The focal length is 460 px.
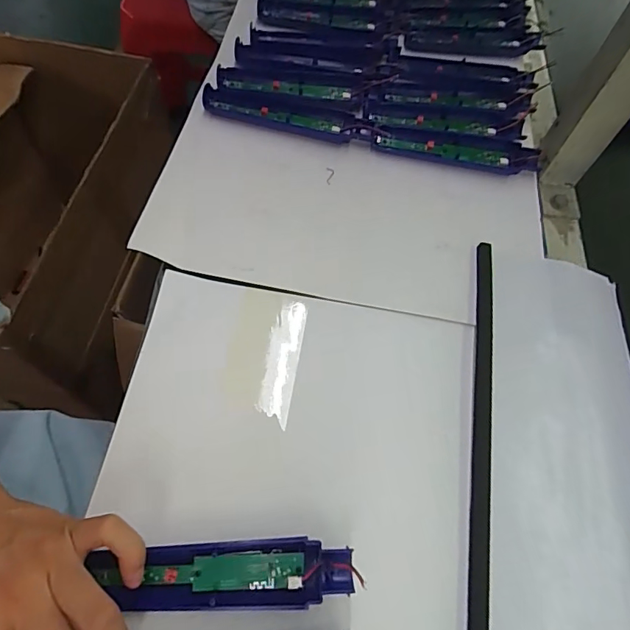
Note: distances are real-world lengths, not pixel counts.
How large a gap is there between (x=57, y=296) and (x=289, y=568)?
2.193 feet

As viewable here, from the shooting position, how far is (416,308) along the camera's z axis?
397 mm

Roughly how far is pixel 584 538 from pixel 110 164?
0.846 metres

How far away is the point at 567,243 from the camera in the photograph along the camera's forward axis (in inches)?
18.08

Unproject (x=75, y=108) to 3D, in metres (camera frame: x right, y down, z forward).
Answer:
(-0.512, -0.441, 0.977)

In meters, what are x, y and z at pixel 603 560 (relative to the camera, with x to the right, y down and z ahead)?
(0.199, 0.170, 0.316)

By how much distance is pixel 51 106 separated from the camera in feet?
3.187

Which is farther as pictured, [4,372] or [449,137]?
[4,372]

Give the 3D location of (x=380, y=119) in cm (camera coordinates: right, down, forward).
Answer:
(7.1, -21.0, 49.3)

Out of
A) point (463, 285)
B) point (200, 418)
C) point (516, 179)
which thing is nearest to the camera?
point (200, 418)

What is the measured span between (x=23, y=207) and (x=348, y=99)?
37.16 inches

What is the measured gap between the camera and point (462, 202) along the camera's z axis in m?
0.454

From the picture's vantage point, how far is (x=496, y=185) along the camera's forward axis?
0.468 m

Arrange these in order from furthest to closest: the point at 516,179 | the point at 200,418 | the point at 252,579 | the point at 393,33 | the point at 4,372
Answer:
1. the point at 4,372
2. the point at 393,33
3. the point at 516,179
4. the point at 200,418
5. the point at 252,579

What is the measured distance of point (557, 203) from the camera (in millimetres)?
479

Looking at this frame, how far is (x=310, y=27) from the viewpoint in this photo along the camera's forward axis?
559mm

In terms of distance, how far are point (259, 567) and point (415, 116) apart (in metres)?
0.455

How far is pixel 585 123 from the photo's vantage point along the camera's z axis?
0.425 m

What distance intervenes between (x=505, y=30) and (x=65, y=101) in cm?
86.1

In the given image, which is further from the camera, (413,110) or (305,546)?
(413,110)

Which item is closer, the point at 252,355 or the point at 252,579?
the point at 252,579

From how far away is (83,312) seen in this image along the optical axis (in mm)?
788

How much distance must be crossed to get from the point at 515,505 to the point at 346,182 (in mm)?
321
